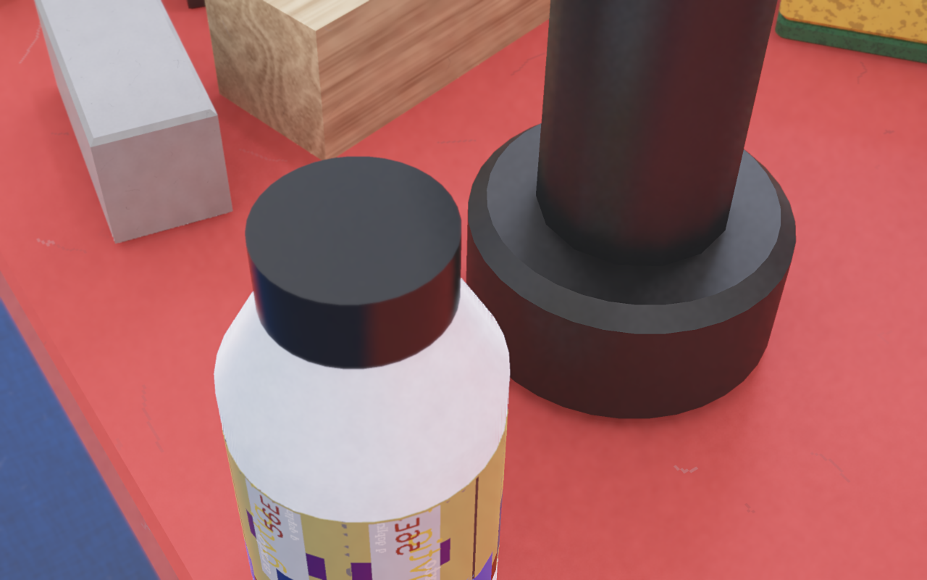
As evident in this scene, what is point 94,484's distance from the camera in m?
1.10

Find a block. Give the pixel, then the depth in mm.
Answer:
[137,114], 289 mm

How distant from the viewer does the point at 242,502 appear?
7.90 inches

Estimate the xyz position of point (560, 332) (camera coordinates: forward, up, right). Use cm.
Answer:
(25.3, -0.9, 1.9)

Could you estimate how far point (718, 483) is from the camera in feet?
0.85

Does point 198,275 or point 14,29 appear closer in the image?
point 198,275

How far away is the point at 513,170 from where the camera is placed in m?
0.27

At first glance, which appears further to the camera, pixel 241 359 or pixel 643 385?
pixel 643 385

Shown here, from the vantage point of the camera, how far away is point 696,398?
0.872 feet

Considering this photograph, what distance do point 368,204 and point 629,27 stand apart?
6.6cm

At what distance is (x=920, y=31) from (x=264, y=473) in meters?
0.25

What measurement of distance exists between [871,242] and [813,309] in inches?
1.17

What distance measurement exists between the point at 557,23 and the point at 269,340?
89 mm

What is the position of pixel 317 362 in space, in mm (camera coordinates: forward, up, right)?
(173, -10, -20)

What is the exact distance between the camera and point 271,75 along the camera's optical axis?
1.062ft

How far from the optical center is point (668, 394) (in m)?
0.26

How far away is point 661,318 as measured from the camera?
0.25 m

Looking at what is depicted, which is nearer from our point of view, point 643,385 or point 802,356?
point 643,385
